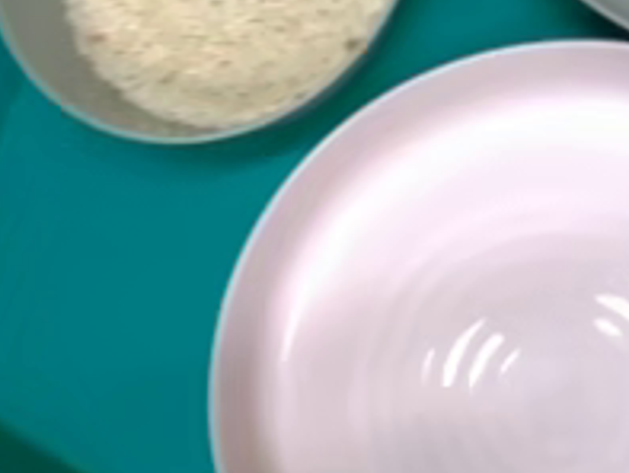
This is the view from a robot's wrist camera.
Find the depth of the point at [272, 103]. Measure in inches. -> 11.7 in, roughly.
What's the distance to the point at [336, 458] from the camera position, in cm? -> 29.4 cm from the camera.
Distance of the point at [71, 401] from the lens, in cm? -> 31.7 cm from the camera.
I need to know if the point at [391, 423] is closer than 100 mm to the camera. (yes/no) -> No
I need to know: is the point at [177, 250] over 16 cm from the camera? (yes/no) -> Yes
